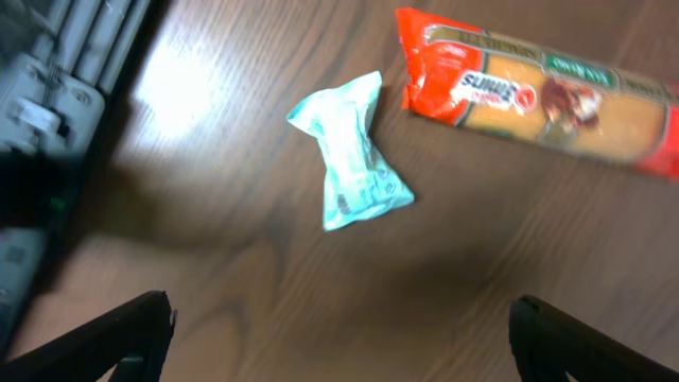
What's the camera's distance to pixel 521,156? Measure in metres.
I'd say 0.341 m.
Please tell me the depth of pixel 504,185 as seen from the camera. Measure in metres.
Roughly 0.344 m from the viewpoint.
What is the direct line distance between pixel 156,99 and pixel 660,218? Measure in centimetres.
Roughly 52.1 cm.
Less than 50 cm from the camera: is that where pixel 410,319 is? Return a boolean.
true
